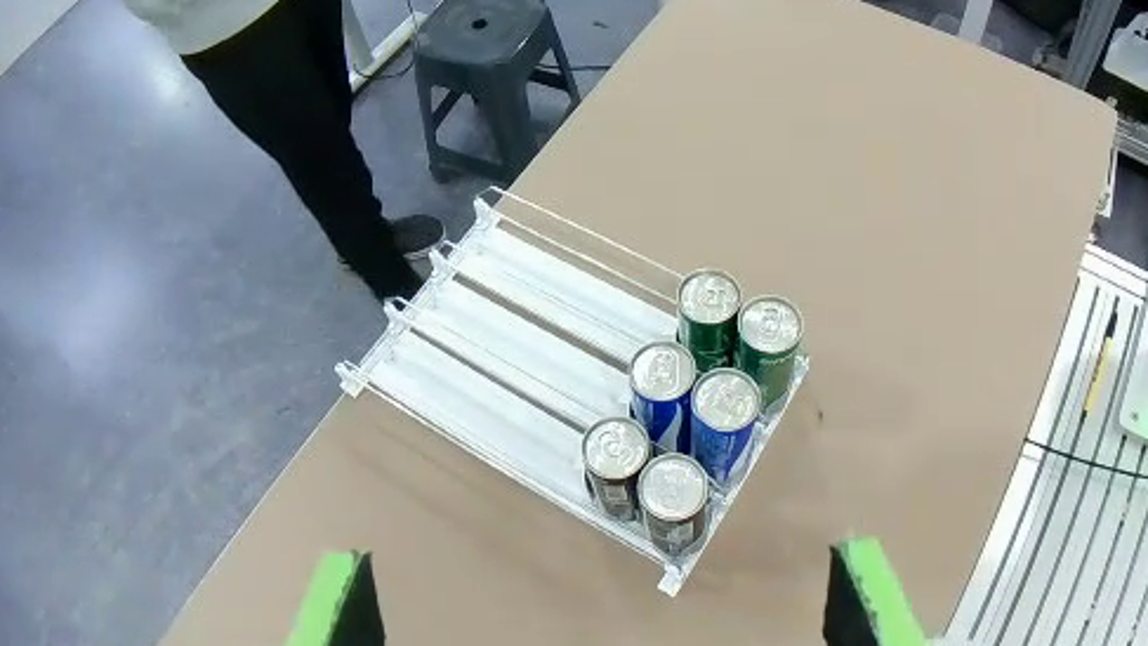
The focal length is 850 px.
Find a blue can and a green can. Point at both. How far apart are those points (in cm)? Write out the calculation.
Blue can: at (724, 401), depth ≈ 62.2 cm
Green can: at (772, 326), depth ≈ 65.1 cm
Difference in the image plane ≈ 6.9 cm
Depth difference = 65.1 - 62.2 = 2.9 cm
Distance = √(difference in the image plane² + depth difference²) = √(6.9² + 2.9²) = 7.5 cm
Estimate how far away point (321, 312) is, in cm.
194.2
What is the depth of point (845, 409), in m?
0.760
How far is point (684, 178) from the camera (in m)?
0.911
